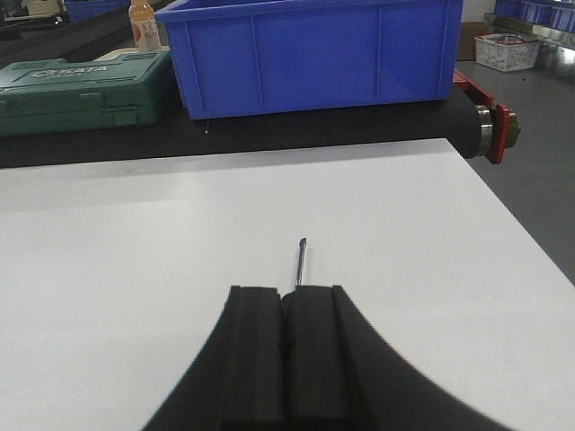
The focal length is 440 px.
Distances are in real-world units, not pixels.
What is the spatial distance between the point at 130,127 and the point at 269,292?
2.372ft

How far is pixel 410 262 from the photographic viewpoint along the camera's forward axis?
44.7 centimetres

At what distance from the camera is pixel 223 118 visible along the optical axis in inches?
30.34

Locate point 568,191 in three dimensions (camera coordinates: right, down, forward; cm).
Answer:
(124.5, -4.3, 197.6)

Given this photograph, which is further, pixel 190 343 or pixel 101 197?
pixel 101 197

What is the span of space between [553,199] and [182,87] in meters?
1.79

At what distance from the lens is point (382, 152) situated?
685 millimetres

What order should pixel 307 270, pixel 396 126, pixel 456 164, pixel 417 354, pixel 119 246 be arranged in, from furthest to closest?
pixel 396 126
pixel 456 164
pixel 119 246
pixel 307 270
pixel 417 354

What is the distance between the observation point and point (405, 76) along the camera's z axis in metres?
0.72

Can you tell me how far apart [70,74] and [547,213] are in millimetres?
1807

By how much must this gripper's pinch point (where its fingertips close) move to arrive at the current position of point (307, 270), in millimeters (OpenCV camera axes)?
(22, 40, 329)

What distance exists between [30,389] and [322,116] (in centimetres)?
56.0

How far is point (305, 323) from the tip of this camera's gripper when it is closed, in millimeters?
25

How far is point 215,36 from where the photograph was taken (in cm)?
68.6

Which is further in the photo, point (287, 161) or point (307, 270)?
point (287, 161)

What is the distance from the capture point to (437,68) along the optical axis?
71.6 centimetres

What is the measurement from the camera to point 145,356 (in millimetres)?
369

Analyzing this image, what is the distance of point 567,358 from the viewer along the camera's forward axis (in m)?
0.33

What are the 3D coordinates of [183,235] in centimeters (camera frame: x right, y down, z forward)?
(-12.0, 4.0, 52.6)

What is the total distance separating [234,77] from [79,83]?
0.27 metres

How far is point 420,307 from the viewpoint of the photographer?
1.289 ft

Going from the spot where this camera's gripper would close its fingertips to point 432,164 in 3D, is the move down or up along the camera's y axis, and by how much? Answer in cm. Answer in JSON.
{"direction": "up", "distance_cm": 8.2}

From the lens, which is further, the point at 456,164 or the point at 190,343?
the point at 456,164

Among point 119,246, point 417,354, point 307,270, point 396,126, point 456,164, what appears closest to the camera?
point 417,354

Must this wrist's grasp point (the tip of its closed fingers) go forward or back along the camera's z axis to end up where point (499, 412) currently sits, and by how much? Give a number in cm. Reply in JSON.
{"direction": "forward", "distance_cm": 18.2}

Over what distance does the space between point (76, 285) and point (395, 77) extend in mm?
552

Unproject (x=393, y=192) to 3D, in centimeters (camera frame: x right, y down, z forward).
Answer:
(13.8, -1.1, 57.4)
